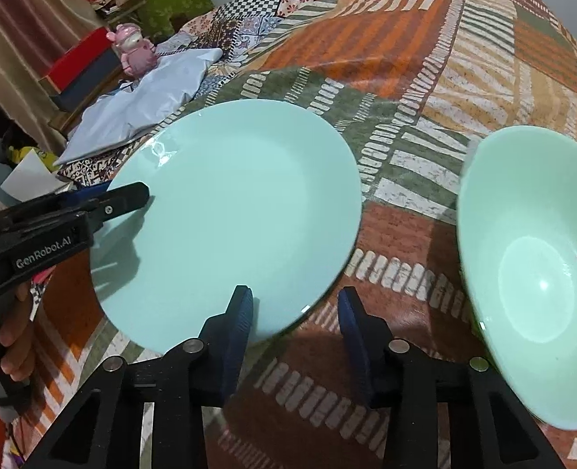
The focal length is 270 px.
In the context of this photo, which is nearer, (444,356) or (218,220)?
(444,356)

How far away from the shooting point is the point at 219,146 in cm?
18.1

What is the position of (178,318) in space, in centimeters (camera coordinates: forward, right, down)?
(13.0, -5.7, 4.4)

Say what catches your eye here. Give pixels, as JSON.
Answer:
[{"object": "green bowl", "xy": [553, 271]}]

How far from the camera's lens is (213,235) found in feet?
0.50

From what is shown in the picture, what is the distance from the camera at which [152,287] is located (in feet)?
0.47

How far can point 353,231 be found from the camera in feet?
0.41

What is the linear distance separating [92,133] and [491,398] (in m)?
0.74

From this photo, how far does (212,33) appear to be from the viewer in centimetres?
65.5

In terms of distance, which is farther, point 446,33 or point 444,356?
point 446,33

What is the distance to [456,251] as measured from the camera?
0.387 ft

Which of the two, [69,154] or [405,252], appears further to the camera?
[69,154]

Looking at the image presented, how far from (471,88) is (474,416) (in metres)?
0.25

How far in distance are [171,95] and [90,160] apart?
24.0cm

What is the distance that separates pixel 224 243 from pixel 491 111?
0.24 m

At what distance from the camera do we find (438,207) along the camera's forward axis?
0.13m

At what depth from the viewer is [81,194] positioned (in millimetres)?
162

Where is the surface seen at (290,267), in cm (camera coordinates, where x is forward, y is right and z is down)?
(13.1, 0.1, 1.6)
